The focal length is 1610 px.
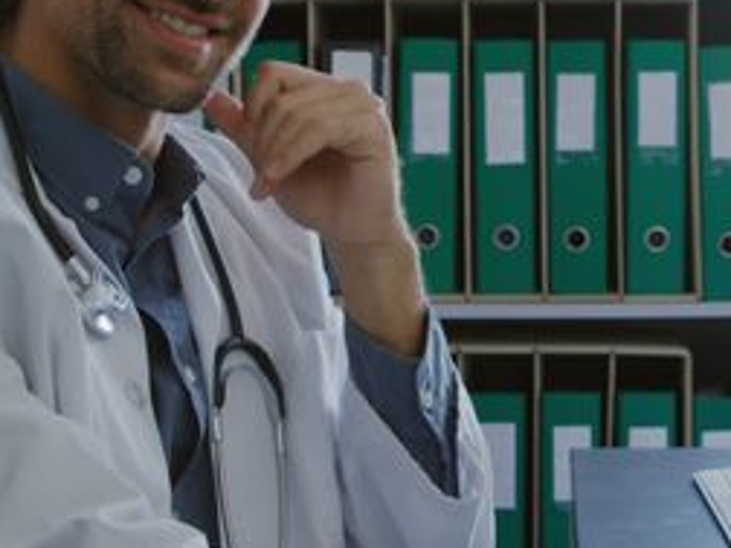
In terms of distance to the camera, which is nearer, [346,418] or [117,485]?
[117,485]

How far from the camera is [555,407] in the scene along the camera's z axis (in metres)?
2.23

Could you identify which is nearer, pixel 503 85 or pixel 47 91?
pixel 47 91

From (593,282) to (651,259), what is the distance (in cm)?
9

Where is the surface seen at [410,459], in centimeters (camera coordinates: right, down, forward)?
(4, 15, 127)

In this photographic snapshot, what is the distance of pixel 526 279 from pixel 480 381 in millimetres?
228

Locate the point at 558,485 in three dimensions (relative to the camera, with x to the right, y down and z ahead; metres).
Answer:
(0.27, 0.29, 2.24)

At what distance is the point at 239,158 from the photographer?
1.51 meters

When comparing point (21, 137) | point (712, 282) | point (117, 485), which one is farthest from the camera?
point (712, 282)

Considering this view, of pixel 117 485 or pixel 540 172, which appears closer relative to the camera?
pixel 117 485

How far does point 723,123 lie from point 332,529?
113 centimetres

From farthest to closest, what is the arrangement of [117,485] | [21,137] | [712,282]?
[712,282]
[21,137]
[117,485]

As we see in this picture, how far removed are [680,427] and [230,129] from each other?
3.68ft

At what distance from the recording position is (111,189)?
127 centimetres

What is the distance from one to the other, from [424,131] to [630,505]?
3.22ft

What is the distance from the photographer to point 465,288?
2.24 metres

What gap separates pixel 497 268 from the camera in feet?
7.35

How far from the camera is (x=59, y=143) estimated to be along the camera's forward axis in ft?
4.15

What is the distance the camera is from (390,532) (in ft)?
4.22

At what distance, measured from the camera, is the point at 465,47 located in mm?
2223

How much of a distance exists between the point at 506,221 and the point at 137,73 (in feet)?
3.43

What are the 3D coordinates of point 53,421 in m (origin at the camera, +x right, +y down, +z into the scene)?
(-0.17, 0.08, 0.89)

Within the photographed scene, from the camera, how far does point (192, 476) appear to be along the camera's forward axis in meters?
1.23
